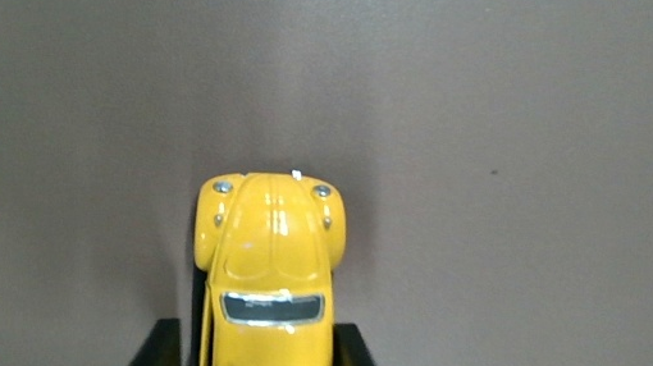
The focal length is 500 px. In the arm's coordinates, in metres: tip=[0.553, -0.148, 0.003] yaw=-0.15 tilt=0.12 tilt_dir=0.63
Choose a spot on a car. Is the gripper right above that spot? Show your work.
Car: at (266, 306)
Spot straight below the gripper: (259, 347)
Error right in the picture ≈ 0.002 m
Error up in the picture ≈ 0.023 m
Picture right, in the arm's axes = (cos(yaw), sin(yaw)) = (cos(-0.15), sin(-0.15)) = (0.989, -0.149)
Picture up, in the arm's axes = (-sin(yaw), cos(yaw)) = (0.149, 0.989)
Move = error right × picture right + error up × picture up = 0.002 × (0.989, -0.149) + 0.023 × (0.149, 0.989) = (0.005, 0.022) m
New position = tip + move = (0.553, -0.148) + (0.005, 0.022) = (0.558, -0.126) m
Distance to move = √(0.005² + 0.022²) = 0.023 m
Lined up (within 0.02 m)? 0.023 ≥ 0.02, so no
